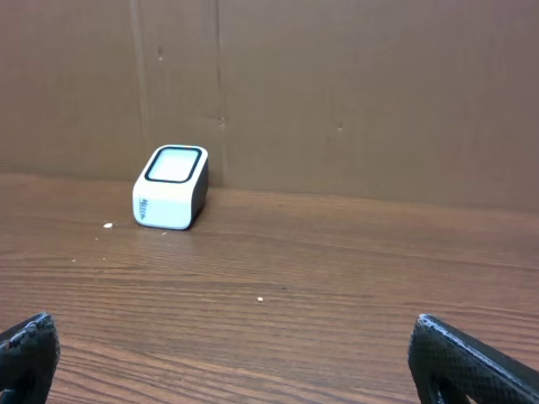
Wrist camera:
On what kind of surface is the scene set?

The scene is set on a brown surface with a wood-grain pattern.

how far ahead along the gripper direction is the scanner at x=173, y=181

approximately 413 millimetres

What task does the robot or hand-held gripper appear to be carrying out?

Possibly approaching an object to grasp

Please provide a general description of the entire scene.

A small white device with a dark-bordered square panel on its top rests on a brown wood-grain surface, in front of a plain brown, cardboard-like backdrop. Two dark gripper fingers are visible at the lower left and lower right edges, and a few tiny pale specks are scattered on the surface.

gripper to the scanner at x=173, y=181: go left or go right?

left

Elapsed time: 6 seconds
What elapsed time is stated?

6 seconds

